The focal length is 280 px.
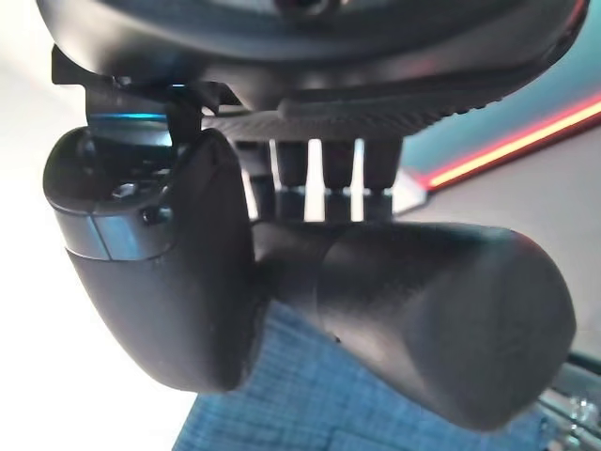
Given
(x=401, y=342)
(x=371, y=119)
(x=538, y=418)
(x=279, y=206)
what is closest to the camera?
(x=401, y=342)

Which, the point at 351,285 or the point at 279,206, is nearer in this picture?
the point at 351,285

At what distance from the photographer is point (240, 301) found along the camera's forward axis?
0.077 metres

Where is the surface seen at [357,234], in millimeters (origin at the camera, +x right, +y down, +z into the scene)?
(14, 0, 69)

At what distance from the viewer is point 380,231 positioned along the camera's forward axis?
0.216 feet

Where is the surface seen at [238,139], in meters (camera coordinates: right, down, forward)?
(-0.021, -0.033, 0.097)

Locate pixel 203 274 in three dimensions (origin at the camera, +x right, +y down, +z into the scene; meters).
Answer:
(-0.021, 0.009, 0.063)

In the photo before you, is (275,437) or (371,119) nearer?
(371,119)

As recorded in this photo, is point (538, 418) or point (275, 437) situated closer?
point (275, 437)

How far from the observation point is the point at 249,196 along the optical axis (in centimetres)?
12.2

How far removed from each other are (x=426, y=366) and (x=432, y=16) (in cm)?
5.6

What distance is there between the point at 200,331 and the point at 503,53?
0.271 feet

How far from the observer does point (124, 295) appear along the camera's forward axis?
6.0 cm

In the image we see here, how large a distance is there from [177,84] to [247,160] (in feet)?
0.200

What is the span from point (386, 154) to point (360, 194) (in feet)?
0.066

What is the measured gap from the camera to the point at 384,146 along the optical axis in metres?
0.105

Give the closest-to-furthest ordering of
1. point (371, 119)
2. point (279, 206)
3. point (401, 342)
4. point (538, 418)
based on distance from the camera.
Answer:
point (401, 342) → point (371, 119) → point (279, 206) → point (538, 418)

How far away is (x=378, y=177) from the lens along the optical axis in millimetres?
116

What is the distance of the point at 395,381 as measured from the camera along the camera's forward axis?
5.4cm

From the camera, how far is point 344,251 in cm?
6.7

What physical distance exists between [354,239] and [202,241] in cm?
3.5

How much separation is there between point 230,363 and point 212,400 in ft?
0.264

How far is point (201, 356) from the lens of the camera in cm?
7.2
